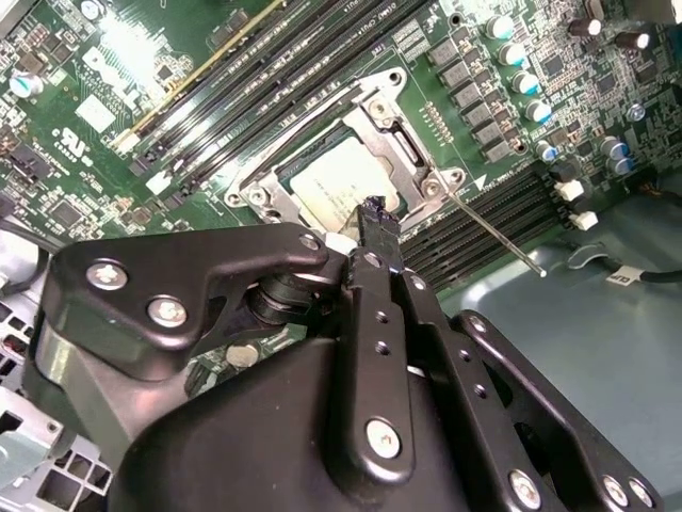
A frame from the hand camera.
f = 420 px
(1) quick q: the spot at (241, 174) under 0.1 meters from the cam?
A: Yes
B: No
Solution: B
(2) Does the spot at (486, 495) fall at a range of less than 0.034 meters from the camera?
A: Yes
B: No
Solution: B
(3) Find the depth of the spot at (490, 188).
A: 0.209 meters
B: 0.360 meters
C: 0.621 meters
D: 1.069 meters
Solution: A
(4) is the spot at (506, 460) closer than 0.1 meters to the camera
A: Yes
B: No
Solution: A
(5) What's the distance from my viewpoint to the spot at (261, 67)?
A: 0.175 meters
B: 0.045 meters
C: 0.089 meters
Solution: A
